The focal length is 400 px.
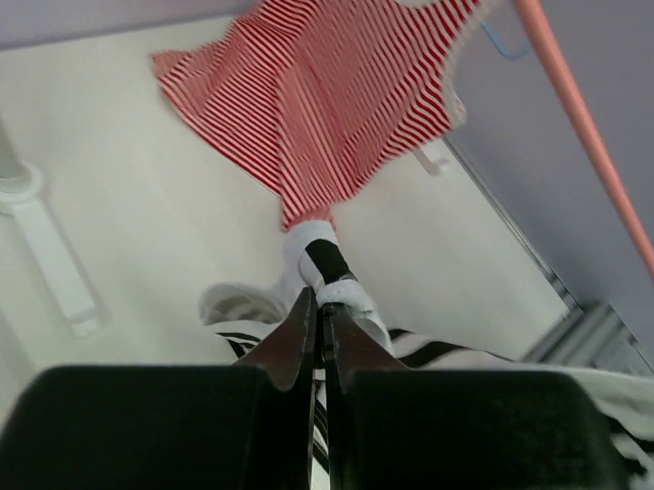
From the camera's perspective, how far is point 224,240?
496 mm

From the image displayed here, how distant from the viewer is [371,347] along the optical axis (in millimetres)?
90

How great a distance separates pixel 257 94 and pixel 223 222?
0.703ft

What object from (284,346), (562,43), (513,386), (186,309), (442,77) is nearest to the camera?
(513,386)

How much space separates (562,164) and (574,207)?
2.96 inches

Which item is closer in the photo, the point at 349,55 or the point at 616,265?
the point at 349,55

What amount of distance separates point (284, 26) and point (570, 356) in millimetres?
663

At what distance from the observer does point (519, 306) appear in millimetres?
613

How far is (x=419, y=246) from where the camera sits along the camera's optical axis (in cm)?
59.2

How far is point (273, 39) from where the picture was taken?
1.964ft

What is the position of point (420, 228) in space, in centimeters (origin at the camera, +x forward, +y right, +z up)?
(60.7, 14.0, 3.1)

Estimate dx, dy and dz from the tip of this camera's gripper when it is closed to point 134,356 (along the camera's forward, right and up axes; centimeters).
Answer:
(26.4, -20.1, -9.4)

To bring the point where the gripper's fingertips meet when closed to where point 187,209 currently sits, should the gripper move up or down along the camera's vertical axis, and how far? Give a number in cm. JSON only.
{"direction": "up", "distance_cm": 6.8}

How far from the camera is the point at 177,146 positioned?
0.53 meters

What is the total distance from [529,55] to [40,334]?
0.73 metres

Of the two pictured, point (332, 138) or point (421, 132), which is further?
point (332, 138)

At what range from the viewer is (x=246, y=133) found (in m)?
0.56

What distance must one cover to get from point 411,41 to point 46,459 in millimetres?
468

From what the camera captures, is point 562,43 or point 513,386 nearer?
point 513,386

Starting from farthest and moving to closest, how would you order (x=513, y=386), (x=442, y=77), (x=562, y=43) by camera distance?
(x=562, y=43) → (x=442, y=77) → (x=513, y=386)

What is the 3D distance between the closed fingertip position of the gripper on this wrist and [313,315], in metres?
0.04

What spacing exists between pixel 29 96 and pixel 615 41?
2.451 feet

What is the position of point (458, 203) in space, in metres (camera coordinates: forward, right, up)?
(0.654, 0.213, 0.074)

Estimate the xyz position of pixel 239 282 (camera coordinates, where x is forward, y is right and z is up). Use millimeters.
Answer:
(481, -107, -40)

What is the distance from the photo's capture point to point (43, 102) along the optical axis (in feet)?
1.60

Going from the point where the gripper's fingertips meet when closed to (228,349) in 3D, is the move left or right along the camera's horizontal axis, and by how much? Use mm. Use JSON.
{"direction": "left", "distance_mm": 111}

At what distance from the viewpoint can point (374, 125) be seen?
508mm
